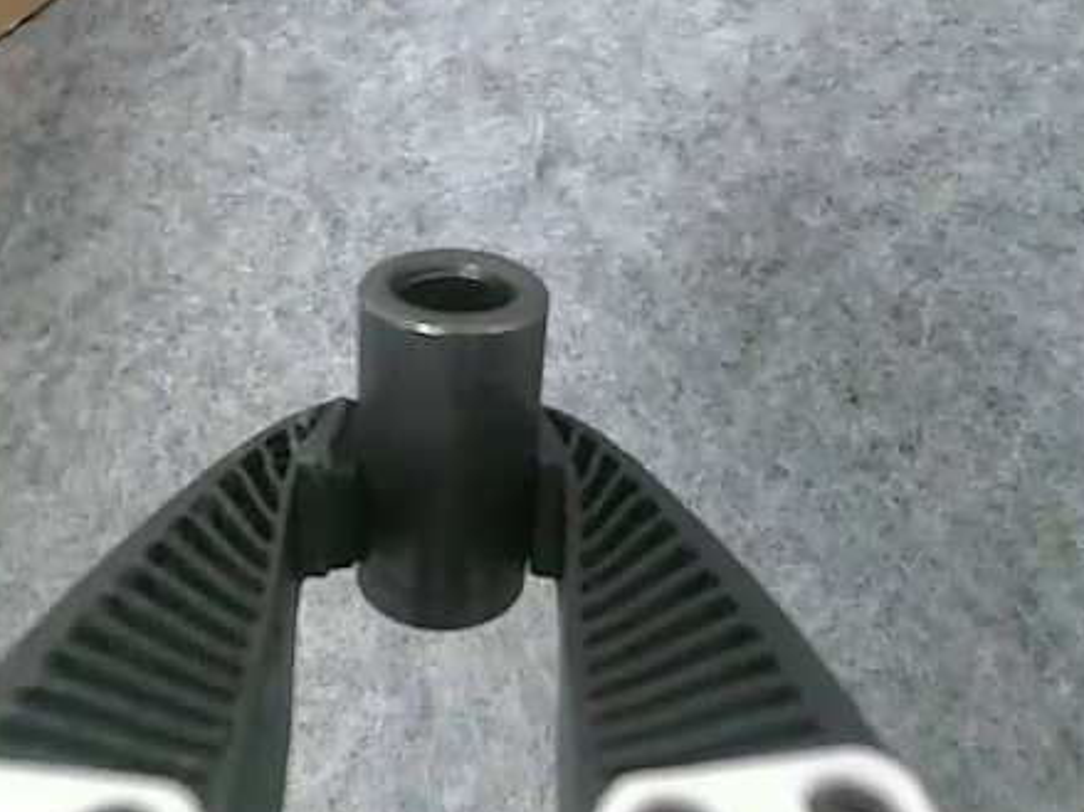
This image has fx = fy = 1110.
- I need the width of the black sleeve at column 450, row 428. Answer in cm. A rough figure will do.
- ~2 centimeters
- What's the camera's distance to the black sleeve at column 450, row 428 (cm)? A rough figure will do.
- ~12 centimeters
- What would a ruler say the black sleeve at column 450, row 428 is, lengthwise (cm)? A rough figure will do.
- ~4 centimeters
